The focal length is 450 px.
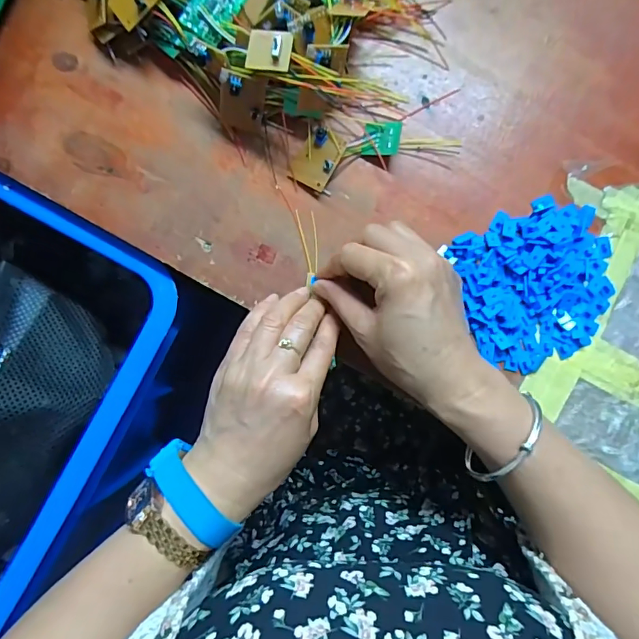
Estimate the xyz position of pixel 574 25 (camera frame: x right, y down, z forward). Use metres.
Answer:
(0.200, -0.230, 0.355)

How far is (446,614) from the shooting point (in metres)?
0.205

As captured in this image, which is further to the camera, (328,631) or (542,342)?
(542,342)

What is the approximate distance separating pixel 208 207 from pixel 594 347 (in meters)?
0.309

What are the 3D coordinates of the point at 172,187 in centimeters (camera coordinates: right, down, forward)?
(-11.3, -10.2, 34.9)

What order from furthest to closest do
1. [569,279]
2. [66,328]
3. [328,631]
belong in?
[66,328] > [569,279] > [328,631]

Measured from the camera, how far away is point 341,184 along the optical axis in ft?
1.137

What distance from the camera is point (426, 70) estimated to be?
1.158 feet

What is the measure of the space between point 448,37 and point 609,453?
0.339 metres

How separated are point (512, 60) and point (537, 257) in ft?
0.521

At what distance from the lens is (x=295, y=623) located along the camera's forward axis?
0.662 feet

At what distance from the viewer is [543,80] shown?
0.353m

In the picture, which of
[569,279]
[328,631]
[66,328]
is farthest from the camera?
[66,328]

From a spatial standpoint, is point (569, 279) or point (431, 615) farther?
point (569, 279)

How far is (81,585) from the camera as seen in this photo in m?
0.286

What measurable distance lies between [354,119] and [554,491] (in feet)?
0.944

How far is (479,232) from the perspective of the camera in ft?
1.128

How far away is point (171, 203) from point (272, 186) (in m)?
0.079

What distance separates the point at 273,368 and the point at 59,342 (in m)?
0.242

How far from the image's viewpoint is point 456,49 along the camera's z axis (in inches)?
13.85

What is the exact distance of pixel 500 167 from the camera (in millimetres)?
348

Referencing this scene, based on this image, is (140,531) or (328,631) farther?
(140,531)

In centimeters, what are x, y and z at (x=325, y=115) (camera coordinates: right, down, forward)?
(0.4, -15.4, 34.2)
